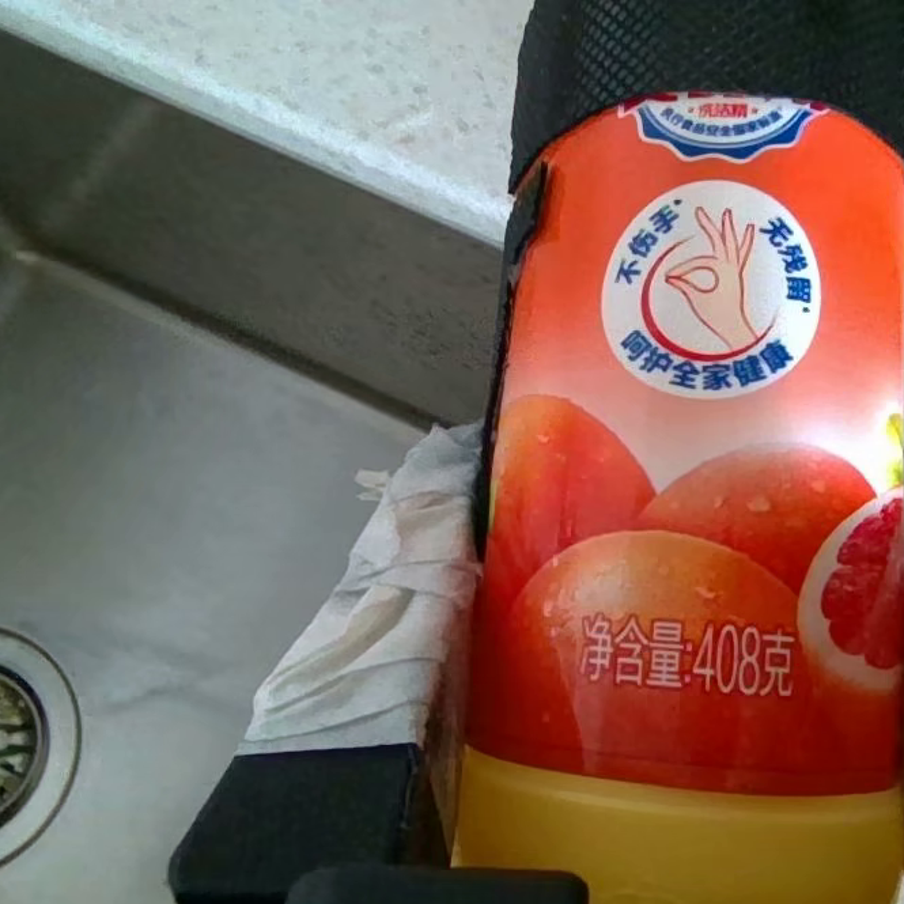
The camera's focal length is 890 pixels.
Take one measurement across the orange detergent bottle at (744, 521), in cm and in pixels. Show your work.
Real size: about 4.9 cm
Edge pixels: (487, 514), (901, 526)
Size in pixels = sqrt((901 - 487)^2 + (526 - 514)^2) = 414 px
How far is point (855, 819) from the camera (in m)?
0.097
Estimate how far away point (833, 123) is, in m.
0.106
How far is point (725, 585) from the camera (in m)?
0.096
